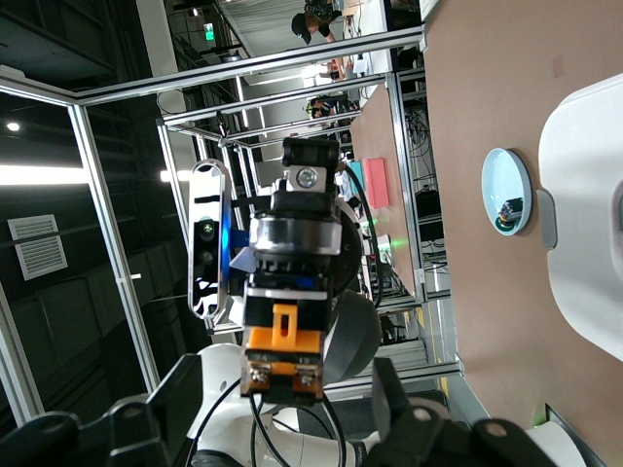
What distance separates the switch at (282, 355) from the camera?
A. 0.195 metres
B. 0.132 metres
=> A
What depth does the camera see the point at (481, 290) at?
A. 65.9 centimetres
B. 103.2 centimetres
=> B
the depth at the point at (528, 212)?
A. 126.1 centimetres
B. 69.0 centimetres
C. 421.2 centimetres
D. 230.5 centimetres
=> B
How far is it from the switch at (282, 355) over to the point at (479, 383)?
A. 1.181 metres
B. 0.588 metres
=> A
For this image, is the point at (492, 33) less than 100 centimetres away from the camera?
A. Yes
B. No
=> A
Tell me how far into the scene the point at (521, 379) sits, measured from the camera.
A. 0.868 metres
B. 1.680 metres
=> A
